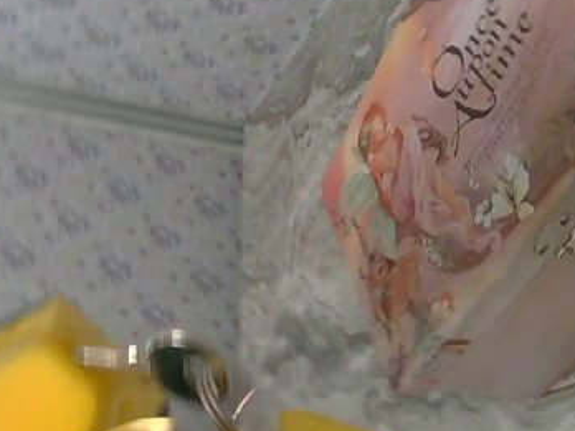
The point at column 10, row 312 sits 30.9 inches from the camera.
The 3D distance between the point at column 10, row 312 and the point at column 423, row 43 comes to 25.0 inches.
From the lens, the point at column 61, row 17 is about 30.3 inches away.
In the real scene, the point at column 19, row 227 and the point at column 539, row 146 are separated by 28.4 inches, point to point.
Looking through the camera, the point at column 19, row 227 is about 32.6 inches away.
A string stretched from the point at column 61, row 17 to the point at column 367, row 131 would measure 20.5 inches.
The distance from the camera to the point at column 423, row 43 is 14.4 inches.
